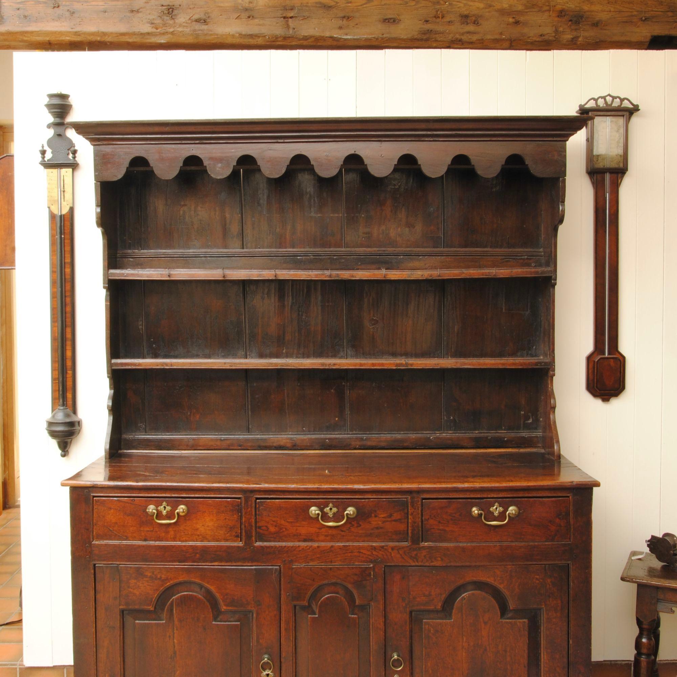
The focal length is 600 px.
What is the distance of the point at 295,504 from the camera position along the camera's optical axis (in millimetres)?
2047

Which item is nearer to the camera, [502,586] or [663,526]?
[502,586]

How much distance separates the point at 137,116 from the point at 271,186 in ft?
2.17

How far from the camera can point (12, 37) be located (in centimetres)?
272

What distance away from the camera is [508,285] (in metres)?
2.48

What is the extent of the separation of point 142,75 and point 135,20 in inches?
16.1

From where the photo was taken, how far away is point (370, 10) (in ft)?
8.93

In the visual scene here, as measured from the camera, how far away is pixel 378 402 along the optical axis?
251 centimetres

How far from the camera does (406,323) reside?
2.49 metres

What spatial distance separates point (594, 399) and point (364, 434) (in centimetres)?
100

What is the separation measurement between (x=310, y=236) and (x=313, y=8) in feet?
3.61

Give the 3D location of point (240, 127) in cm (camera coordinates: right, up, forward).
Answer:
(-36, 76, 216)

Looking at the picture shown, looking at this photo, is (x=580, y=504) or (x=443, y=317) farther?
(x=443, y=317)

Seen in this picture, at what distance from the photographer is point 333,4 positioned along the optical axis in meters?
2.72

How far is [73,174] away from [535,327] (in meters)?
2.05

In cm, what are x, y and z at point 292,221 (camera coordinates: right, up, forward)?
(-19, 48, 248)

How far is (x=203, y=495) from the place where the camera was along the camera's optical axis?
206 centimetres

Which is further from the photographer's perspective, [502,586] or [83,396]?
[83,396]

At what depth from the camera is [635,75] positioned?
8.25 feet

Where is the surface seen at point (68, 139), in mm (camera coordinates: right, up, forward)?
(-1135, 836, 2516)

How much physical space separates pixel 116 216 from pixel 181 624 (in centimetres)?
158
